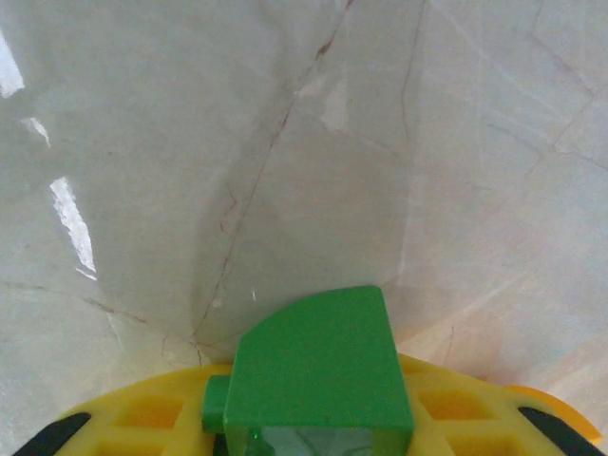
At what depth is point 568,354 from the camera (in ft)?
0.348

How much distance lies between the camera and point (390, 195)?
2.55 inches

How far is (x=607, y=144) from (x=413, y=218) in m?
0.038

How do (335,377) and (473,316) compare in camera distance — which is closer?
(335,377)

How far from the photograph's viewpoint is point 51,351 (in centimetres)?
6.9

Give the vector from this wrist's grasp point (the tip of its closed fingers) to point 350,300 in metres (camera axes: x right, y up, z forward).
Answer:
(0.009, 0.021, -0.020)

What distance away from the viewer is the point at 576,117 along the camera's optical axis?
63mm

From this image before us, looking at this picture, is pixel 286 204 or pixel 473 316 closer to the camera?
pixel 286 204

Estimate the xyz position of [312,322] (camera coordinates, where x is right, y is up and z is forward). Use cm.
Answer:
(0.3, -1.8, 7.0)

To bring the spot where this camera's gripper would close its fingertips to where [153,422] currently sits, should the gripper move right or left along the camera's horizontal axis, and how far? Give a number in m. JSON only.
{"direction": "left", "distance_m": 0.025}

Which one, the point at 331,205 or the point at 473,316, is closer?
the point at 331,205

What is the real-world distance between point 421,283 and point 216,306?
42mm

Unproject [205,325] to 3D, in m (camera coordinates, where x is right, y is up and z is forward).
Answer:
(-0.018, -0.019, 0.073)

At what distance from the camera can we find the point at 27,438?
8.1 centimetres

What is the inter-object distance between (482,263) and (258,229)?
49 millimetres

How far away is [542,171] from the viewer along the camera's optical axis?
6.8 centimetres

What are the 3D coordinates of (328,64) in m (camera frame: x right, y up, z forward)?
(0.004, 0.023, 0.051)

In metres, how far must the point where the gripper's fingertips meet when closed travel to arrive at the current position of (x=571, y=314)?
0.071

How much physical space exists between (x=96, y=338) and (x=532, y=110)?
0.087m

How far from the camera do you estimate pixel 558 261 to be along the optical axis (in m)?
0.083

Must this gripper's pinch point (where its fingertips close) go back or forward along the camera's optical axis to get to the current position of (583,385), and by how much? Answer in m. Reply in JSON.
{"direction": "forward", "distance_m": 0.026}

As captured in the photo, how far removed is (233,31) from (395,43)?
2.2 cm

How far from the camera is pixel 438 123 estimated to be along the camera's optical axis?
59 mm

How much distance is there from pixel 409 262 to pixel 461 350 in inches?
1.45

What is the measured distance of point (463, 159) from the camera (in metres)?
0.064
